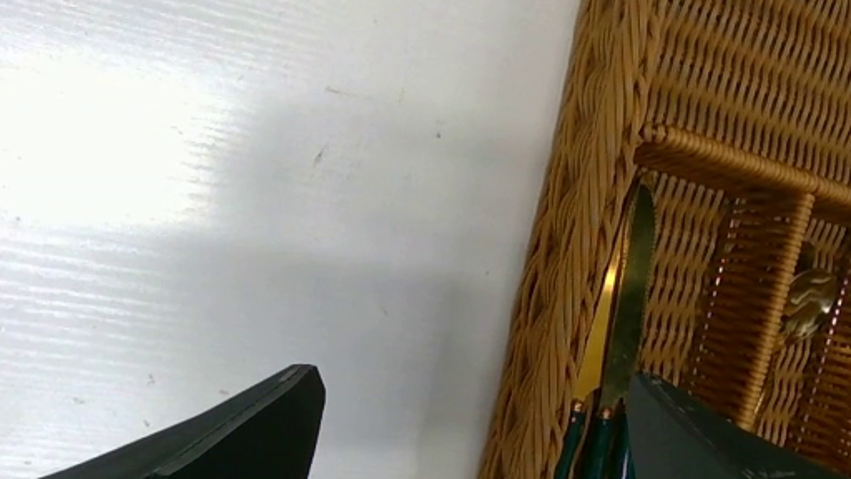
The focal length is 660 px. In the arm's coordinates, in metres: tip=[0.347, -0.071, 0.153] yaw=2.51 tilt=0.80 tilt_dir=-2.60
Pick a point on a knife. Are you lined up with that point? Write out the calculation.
Knife: at (607, 429)
Going straight down, the gripper lands at: (361, 300)
Gap right in the image ≈ 0.115 m
Gap up in the image ≈ -0.067 m
Image right, in the arm's axes = (cos(yaw), sin(yaw)) = (cos(2.51), sin(2.51)) = (-0.807, 0.590)
Image up, in the arm's axes = (-sin(yaw), cos(yaw)) = (-0.590, -0.807)
Move = gap right * image right + gap up * image up = 0.115 * (-0.807, 0.590) + (-0.067) * (-0.590, -0.807) = (-0.053, 0.122) m
Target = tip + move = (0.347, -0.071) + (-0.053, 0.122) = (0.294, 0.051) m
Length of the move = sqrt((-0.053)^2 + 0.122^2) = 0.133 m
Lined up (within 0.02 m)? 0.133 >= 0.02, so no
